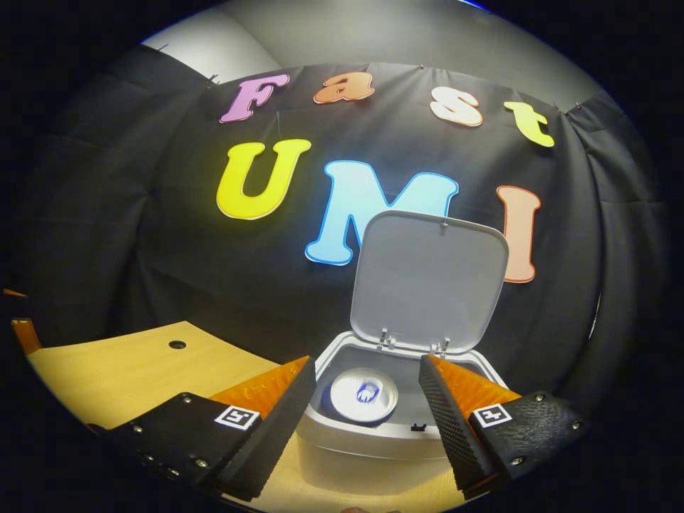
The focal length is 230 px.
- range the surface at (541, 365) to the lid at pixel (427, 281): 23.6 in
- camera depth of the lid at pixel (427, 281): 11.0 in
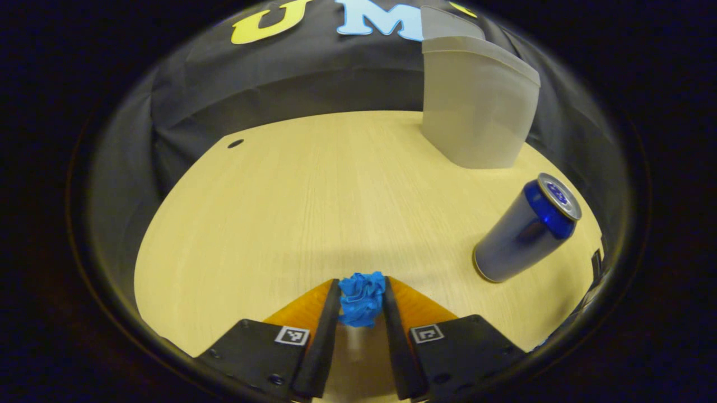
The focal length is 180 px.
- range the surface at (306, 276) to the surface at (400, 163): 9.7 in
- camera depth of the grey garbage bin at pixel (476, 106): 7.5 in
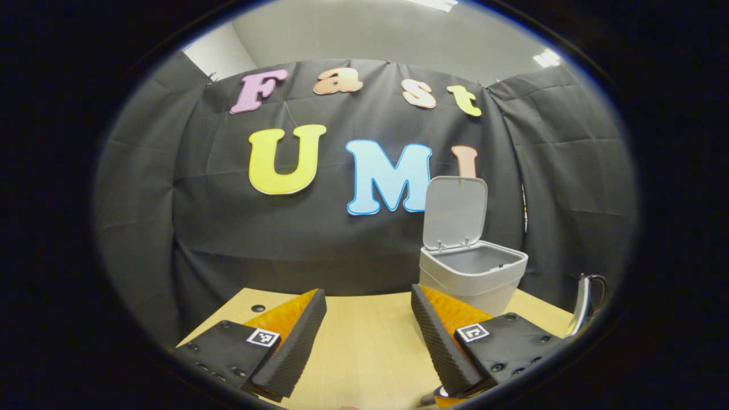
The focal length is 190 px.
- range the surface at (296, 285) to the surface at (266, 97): 41.4 in
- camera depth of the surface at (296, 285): 26.8 in
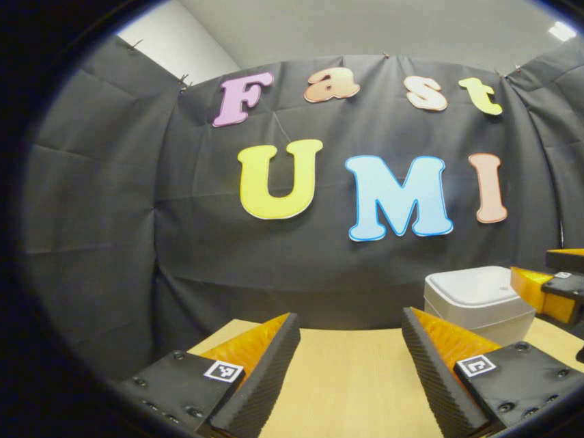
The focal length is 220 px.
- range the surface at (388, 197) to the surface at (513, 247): 25.6 in
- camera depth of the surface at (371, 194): 28.4 in
